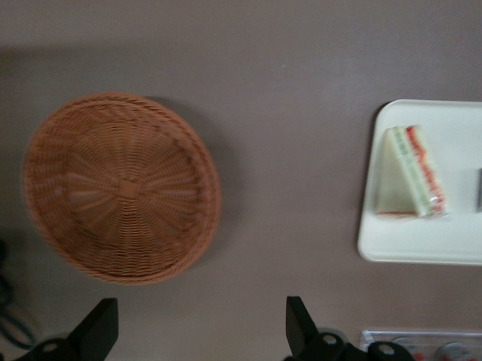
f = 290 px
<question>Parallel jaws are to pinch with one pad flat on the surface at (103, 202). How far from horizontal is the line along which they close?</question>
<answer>Around 88°.</answer>
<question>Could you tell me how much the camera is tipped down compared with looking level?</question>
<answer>Around 78°.</answer>
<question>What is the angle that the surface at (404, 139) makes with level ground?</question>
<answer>Around 44°.</answer>
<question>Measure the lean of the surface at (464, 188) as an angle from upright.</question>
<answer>Around 89°.</answer>
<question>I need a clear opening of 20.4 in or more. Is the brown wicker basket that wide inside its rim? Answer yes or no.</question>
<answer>No.</answer>
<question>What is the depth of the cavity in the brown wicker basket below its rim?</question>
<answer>Around 1.7 in.</answer>
